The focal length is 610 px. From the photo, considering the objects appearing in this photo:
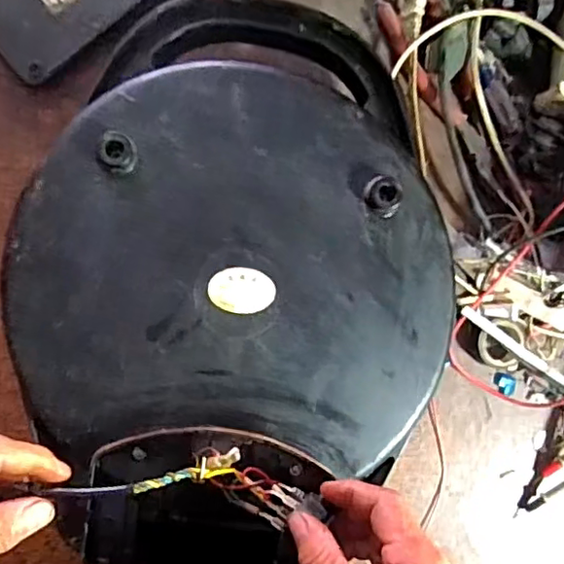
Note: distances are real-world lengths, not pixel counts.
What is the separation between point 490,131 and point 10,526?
18.41 inches

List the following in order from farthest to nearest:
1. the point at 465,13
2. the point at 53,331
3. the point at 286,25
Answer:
1. the point at 465,13
2. the point at 286,25
3. the point at 53,331

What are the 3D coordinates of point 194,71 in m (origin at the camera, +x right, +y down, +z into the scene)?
(-0.058, -0.134, 0.433)

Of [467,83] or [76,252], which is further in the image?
[467,83]

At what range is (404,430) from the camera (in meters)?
0.422

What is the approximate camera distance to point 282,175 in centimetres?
43.4

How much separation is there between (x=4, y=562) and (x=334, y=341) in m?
0.330

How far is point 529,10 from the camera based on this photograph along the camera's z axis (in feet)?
1.822

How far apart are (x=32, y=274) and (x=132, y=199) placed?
0.272 ft

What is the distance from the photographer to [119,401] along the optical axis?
40.0 cm

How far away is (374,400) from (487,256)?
0.606 feet

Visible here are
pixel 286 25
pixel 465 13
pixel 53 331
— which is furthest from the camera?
pixel 465 13

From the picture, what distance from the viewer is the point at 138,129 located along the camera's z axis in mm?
426

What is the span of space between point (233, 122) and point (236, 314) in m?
0.129

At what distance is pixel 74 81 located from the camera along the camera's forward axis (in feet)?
1.677

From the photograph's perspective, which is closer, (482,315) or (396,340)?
(396,340)

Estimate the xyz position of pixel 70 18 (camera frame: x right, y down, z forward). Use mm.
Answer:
(-166, -200, 518)

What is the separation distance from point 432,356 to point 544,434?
0.602 feet

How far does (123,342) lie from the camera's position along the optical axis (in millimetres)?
406

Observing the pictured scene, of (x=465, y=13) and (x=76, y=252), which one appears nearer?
(x=76, y=252)

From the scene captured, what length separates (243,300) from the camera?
413 mm

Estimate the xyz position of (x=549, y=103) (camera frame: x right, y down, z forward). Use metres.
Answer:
(0.220, -0.141, 0.539)

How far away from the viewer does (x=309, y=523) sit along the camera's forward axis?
0.339 metres
